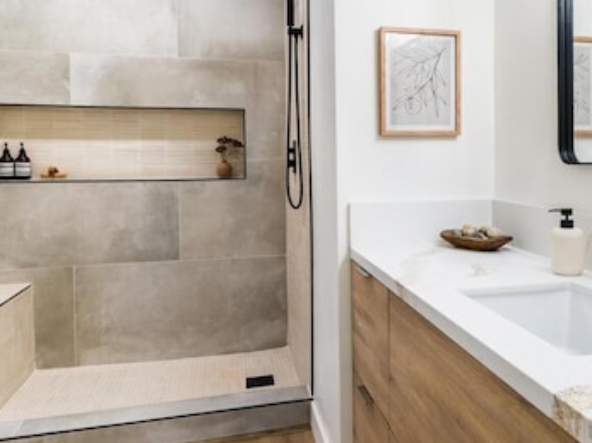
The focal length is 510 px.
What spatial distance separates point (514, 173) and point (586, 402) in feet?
4.15

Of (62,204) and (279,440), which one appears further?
(62,204)

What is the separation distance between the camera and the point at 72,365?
3358 millimetres

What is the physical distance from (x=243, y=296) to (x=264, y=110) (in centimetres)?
119

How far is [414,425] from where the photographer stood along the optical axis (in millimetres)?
1257

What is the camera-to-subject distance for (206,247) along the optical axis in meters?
3.36

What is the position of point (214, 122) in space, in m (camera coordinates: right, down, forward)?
(-0.52, -0.67, 3.44)

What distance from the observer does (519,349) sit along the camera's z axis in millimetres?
821

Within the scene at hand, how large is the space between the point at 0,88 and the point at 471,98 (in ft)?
8.80

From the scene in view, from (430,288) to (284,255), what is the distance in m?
2.23

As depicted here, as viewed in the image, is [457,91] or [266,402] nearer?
[457,91]

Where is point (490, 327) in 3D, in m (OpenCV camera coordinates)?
(0.36, 0.19, 0.94)

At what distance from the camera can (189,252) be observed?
3.35 metres

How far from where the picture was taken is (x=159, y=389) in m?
3.02

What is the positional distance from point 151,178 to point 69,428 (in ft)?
4.80

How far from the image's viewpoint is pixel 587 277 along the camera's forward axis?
1316 mm

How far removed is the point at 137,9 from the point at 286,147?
1.22 m

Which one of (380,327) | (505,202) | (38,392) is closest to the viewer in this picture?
(380,327)

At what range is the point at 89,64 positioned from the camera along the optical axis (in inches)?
124

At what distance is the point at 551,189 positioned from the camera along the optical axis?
1572 millimetres

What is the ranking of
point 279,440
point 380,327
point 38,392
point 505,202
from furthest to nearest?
point 38,392
point 279,440
point 505,202
point 380,327

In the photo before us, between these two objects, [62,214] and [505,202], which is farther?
[62,214]

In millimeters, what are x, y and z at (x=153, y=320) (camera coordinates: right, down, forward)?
(-844, 582, 3382)
